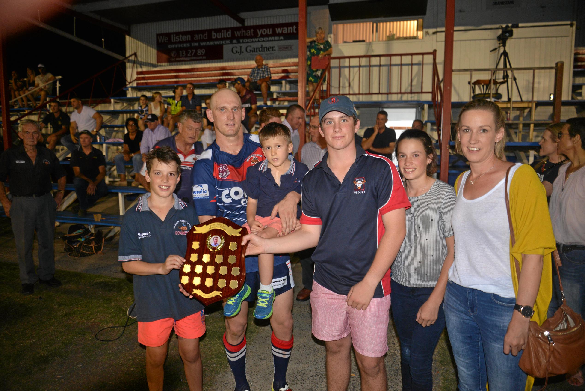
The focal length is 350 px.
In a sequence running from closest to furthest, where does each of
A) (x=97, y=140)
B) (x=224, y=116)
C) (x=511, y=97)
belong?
(x=224, y=116), (x=511, y=97), (x=97, y=140)

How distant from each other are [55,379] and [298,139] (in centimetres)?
481

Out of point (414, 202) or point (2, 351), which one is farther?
point (2, 351)

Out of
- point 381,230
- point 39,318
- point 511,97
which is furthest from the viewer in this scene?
point 511,97

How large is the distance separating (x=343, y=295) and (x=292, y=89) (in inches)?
500

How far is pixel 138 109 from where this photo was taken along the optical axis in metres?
12.6

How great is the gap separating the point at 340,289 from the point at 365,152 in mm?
852

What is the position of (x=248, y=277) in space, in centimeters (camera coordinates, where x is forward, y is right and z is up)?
(278, -35, -65)

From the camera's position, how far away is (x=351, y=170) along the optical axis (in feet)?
6.79

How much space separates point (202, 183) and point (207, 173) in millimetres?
94

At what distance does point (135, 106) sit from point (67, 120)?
14.4ft

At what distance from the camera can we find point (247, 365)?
336 centimetres

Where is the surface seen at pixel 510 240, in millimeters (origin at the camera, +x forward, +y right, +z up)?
(1829, 1138, -237)

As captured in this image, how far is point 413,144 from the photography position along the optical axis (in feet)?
7.66

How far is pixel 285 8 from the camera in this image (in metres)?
14.3

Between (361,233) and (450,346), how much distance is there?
2420mm

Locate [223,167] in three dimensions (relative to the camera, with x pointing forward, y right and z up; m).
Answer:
(2.75, -0.54, 0.22)

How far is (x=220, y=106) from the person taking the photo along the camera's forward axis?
2.69m

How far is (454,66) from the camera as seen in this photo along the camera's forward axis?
11.9m

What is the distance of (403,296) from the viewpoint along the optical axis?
2.31 metres

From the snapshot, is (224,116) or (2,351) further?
(2,351)

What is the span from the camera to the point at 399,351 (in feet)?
11.8
